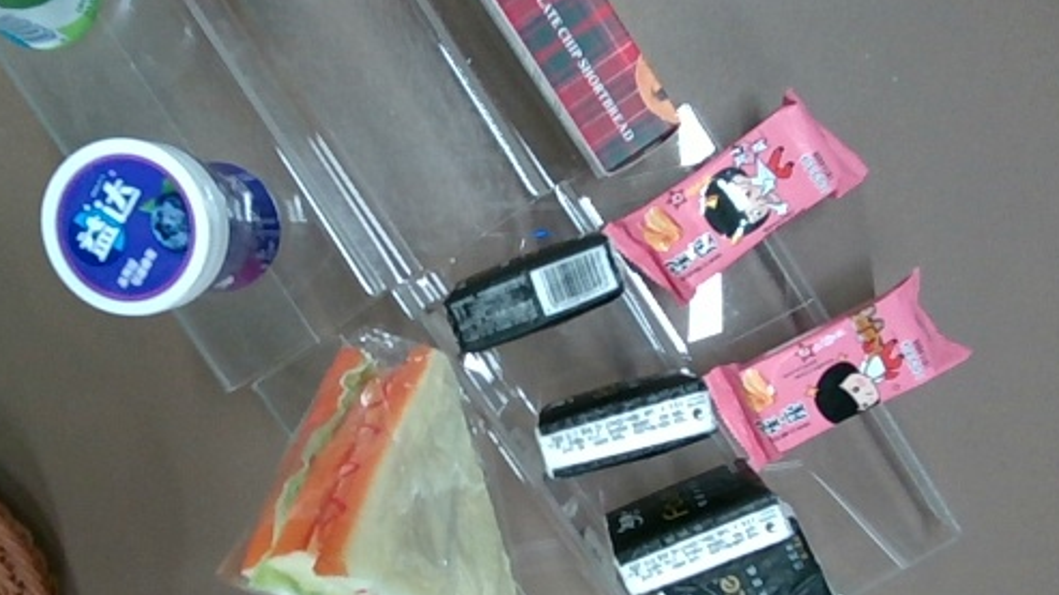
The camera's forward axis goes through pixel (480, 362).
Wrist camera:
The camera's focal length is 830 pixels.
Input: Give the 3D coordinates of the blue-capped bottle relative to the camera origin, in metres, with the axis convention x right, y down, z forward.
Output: -0.106, -0.040, 0.254
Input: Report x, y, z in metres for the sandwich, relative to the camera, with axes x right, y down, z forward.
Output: -0.030, 0.050, 0.260
